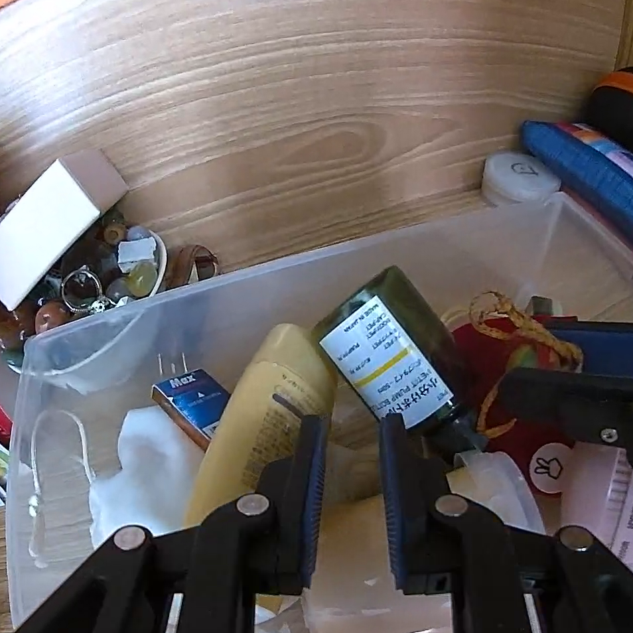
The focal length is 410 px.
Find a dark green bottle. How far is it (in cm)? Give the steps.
Pixel: (386, 340)
Opposite edges: (369, 409), (454, 342)
Apparent size = sqrt((454 - 369)**2 + (409 - 342)**2) = 108 px
Physical size ~ 3.7 cm
Depth = focal length * physical size / apparent size = 410 * 3.7 / 108 = 14.0 cm
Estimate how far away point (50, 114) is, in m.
0.15
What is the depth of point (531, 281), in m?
0.22
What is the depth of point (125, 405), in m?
0.17
